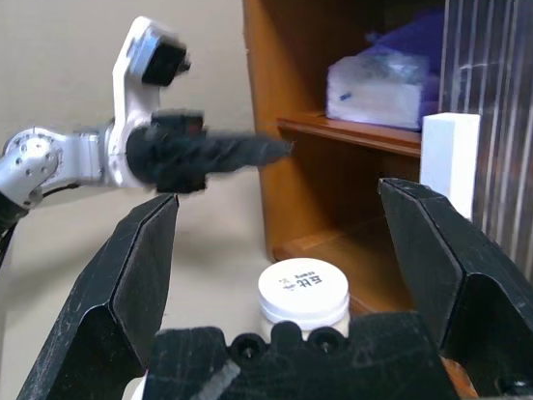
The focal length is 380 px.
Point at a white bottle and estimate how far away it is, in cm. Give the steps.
Pixel: (303, 292)
Endpoints: (260, 301), (348, 295)
Size in pixels = √((348 − 260)² + (301 − 295)²) = 88 px
Real size ≈ 5.0 cm
Depth = focal length × real size ÷ size in pixels = 380 × 5.0 ÷ 88 = 21.6 cm
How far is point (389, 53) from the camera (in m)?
0.283
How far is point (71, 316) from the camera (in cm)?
6.5
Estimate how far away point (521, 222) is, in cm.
18.9
